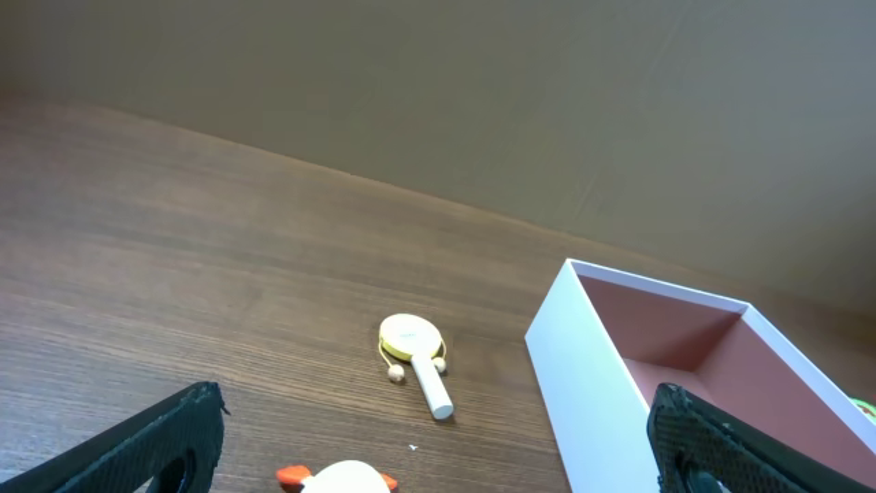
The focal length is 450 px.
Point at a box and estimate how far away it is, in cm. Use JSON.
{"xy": [627, 333], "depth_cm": 40.5}
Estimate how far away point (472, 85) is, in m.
0.54
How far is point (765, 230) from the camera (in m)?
0.65
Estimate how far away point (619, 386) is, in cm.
26.6
